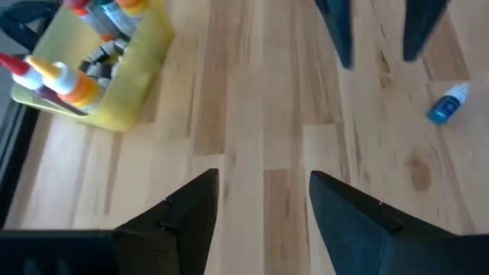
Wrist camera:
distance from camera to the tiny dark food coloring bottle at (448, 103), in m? Looking through the camera, the tiny dark food coloring bottle at (448, 103) is about 0.240 m away.
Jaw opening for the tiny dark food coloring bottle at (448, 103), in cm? The physical width of the tiny dark food coloring bottle at (448, 103) comes out to 1.8 cm.
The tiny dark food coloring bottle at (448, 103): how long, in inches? The object referred to as the tiny dark food coloring bottle at (448, 103) is roughly 2.0 in long.
